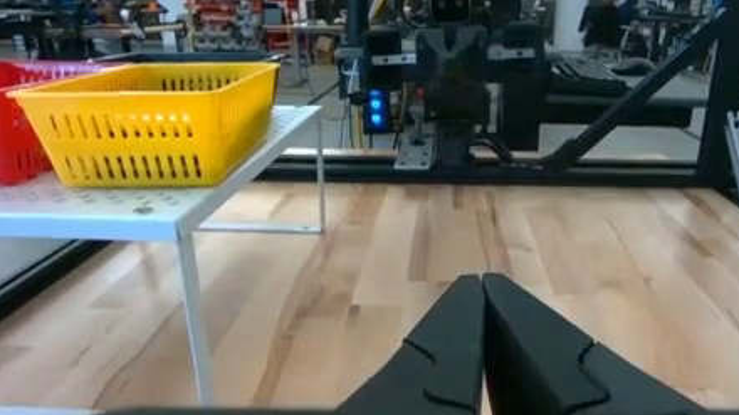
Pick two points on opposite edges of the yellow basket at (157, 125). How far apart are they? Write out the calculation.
Physical span ~ 14.8 cm
Edge pixels: (32, 125), (269, 125)
Span in pixels = 269 - 32 = 237 px
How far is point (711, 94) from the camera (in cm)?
71.2
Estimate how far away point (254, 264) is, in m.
0.528
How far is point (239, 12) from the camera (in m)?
3.891
